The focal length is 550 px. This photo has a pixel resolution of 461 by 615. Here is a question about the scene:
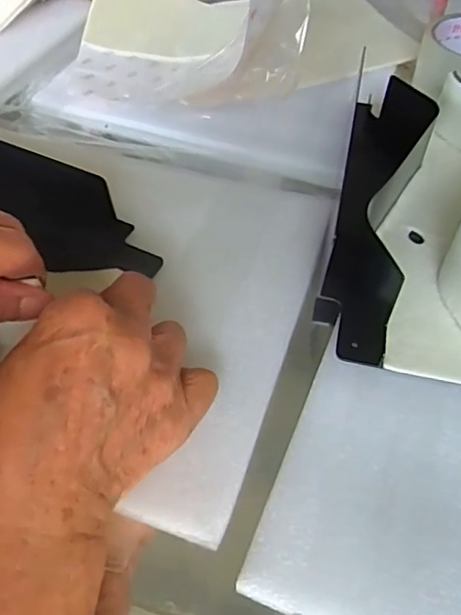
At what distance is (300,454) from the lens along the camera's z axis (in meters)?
0.26

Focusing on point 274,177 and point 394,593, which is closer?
point 394,593

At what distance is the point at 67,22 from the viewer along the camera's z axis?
0.55m

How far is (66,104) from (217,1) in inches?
8.09

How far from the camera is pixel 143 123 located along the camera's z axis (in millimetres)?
440

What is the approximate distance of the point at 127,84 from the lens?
1.516 ft

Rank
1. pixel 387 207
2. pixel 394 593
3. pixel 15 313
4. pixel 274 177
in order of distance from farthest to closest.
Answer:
1. pixel 274 177
2. pixel 387 207
3. pixel 15 313
4. pixel 394 593

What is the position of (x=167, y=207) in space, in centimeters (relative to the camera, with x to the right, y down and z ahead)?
(-4.3, -6.9, 37.5)

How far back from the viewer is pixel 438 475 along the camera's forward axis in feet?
0.83

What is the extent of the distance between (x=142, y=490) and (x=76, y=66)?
0.37 metres

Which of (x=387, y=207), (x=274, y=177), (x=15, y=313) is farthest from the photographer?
(x=274, y=177)

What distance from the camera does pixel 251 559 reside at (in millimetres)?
234

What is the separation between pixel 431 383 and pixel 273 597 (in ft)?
0.43

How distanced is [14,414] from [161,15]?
46.3cm

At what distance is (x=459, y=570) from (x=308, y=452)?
0.08 metres

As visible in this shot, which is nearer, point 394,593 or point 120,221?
point 394,593

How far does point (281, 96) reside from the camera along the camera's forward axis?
18.28 inches

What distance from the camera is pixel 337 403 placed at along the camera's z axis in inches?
10.93

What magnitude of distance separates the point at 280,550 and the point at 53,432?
0.354ft

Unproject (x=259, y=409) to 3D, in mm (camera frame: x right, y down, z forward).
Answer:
(15, 52, 280)

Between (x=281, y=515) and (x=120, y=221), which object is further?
(x=120, y=221)

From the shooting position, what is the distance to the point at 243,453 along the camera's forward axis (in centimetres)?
26.4

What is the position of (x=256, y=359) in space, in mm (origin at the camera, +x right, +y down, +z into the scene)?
(14, 28, 297)
